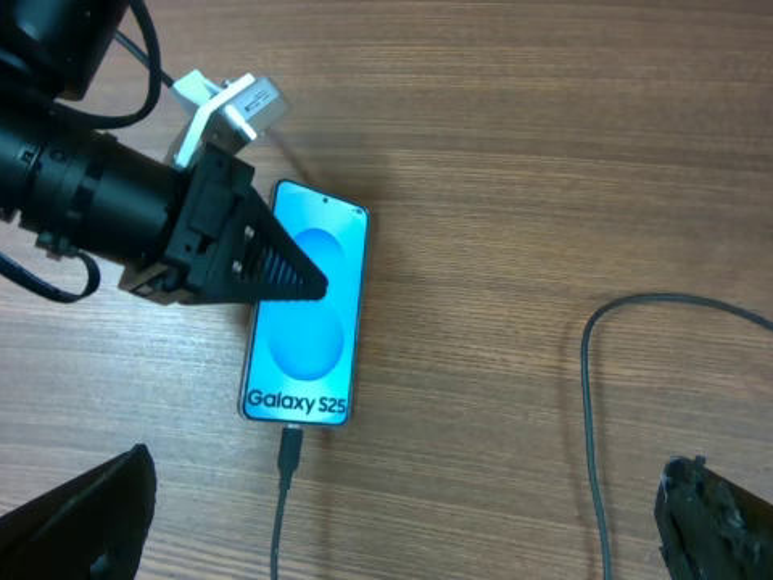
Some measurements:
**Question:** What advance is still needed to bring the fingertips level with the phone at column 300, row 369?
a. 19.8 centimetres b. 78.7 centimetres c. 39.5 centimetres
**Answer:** a

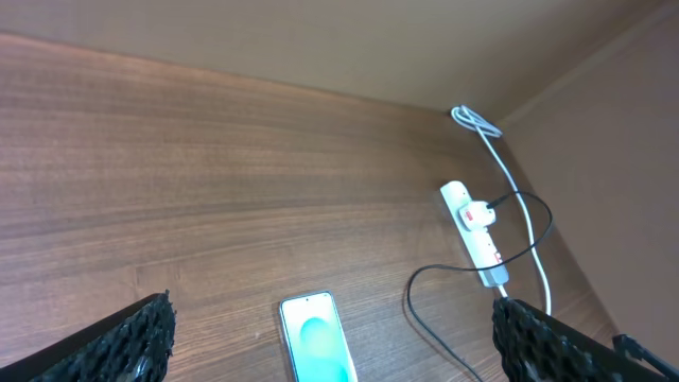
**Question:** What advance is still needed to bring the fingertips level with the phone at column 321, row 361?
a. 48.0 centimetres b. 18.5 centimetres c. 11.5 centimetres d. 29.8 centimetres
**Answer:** b

